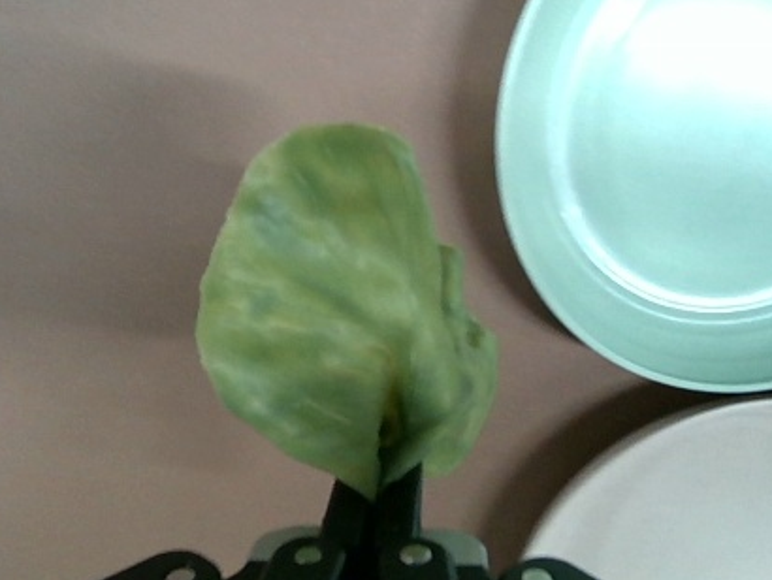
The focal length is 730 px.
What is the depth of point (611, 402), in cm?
29.7
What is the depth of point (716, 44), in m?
0.25
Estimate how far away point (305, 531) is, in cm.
13.0
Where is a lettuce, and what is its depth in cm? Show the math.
Position in the image: (341, 304)
Edges: (260, 155), (404, 472)
Span in the image = sqrt((404 - 260)**2 + (472 - 155)**2) = 348 px
Actual span ~ 6.4 cm
Depth = focal length * actual span / span in the image = 730 * 6.4 / 348 = 13.4 cm
